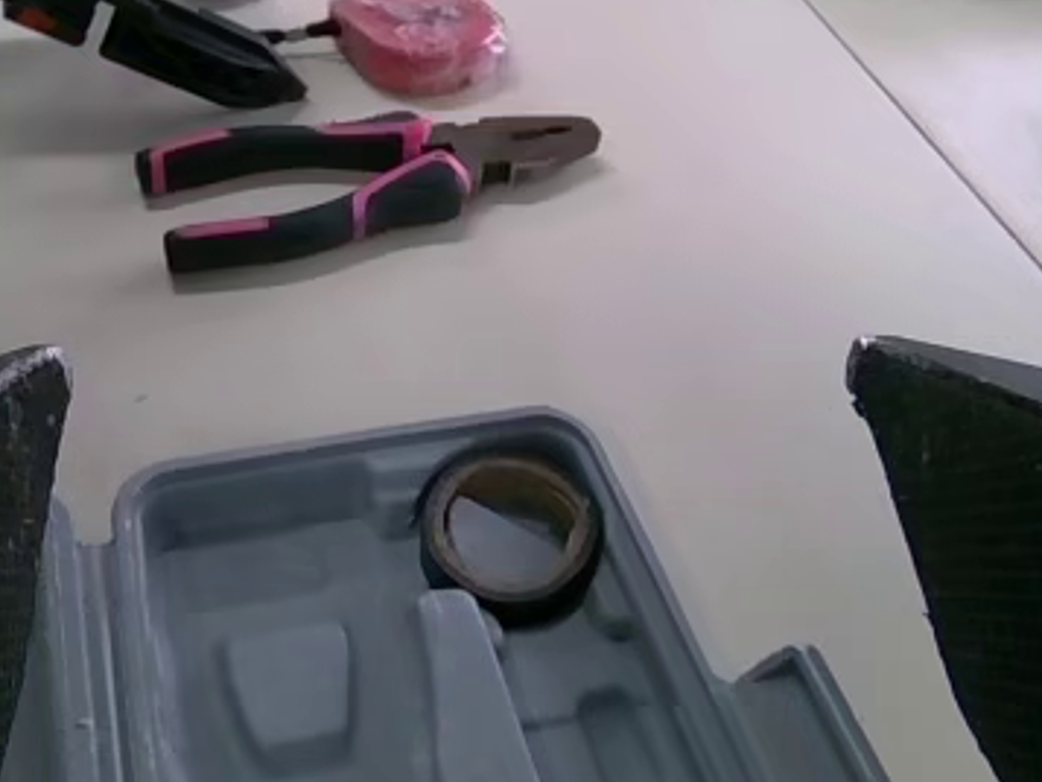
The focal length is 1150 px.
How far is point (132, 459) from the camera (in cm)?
29.6
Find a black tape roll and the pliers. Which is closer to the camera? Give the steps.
Black tape roll: pixel (488, 477), depth ≈ 28.4 cm
Pliers: pixel (430, 167), depth ≈ 36.2 cm
Comparison: 28.4 < 36.2
Closer to the camera: black tape roll
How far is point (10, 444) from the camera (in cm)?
8.8
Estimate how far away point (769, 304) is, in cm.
35.1
